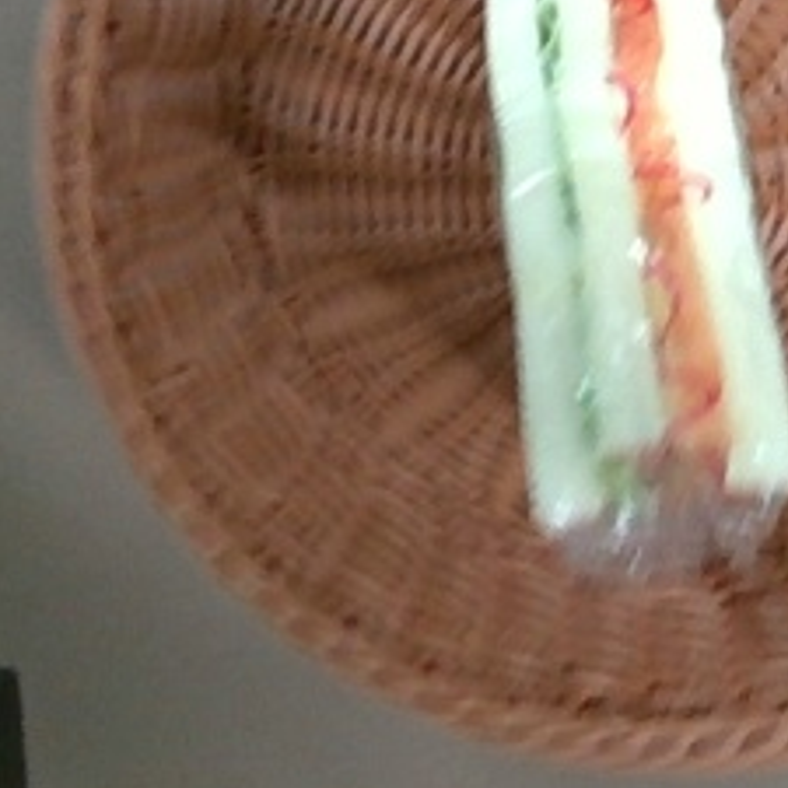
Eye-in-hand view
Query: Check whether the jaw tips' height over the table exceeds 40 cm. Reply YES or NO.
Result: NO
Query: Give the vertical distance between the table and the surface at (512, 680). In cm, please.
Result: 4.2 cm
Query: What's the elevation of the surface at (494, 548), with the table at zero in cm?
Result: 1.6 cm
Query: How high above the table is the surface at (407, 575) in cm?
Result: 2.8 cm
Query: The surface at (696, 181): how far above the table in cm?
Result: 8.9 cm
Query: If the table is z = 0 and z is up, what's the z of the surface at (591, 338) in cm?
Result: 10.6 cm
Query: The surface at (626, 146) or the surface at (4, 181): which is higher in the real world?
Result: the surface at (626, 146)
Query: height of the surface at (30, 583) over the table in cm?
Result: 0.0 cm
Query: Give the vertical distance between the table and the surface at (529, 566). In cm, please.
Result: 1.7 cm
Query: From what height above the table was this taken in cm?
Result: 35.7 cm
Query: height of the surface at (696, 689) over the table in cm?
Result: 4.2 cm
